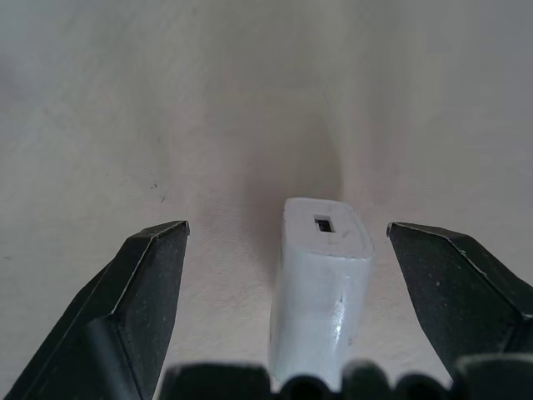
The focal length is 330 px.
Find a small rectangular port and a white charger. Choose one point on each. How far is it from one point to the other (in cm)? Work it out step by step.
Small rectangular port: pixel (322, 222), depth ≈ 9.3 cm
White charger: pixel (326, 253), depth ≈ 8.0 cm
Gap across the image ≈ 0.7 cm
Depth gap = 9.3 - 8.0 = 1.3 cm
Distance = sqrt(gap across the image^2 + depth gap^2) = sqrt(0.7^2 + 1.3^2) = 1.5 cm
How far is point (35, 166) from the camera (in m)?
0.112
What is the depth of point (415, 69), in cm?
9.9
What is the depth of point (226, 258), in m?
0.122
